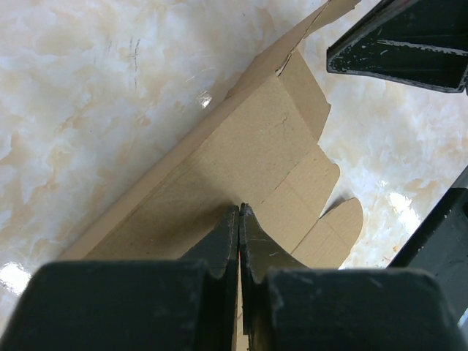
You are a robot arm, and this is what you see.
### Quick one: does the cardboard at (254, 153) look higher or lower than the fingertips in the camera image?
Higher.

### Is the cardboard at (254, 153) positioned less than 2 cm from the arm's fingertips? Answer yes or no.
No.

